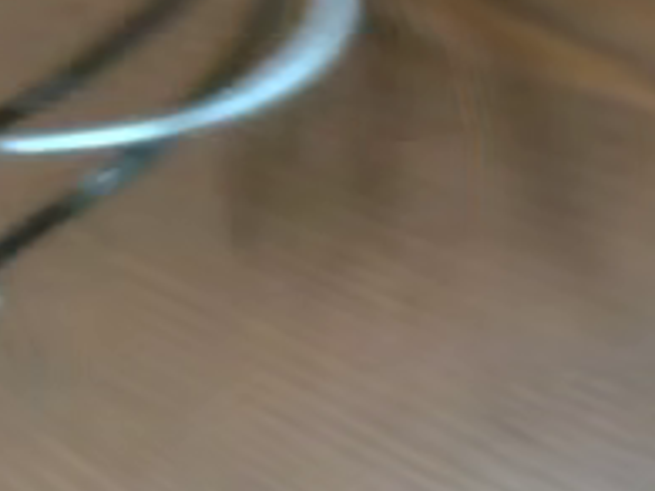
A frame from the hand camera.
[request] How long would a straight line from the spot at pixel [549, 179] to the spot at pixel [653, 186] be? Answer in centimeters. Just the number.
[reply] 2.5
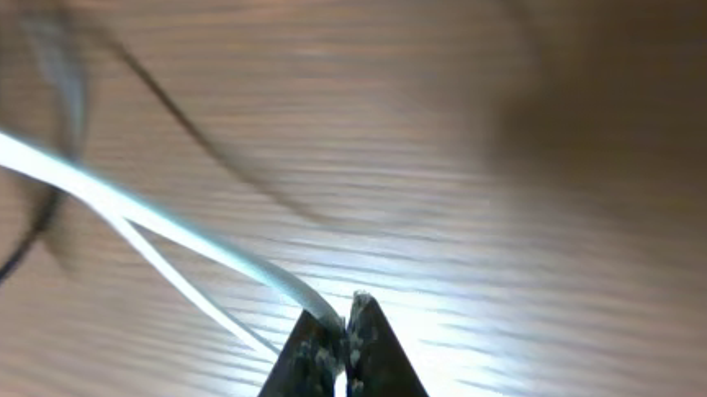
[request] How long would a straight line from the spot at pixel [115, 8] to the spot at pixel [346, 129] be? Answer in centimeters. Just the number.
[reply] 10.3
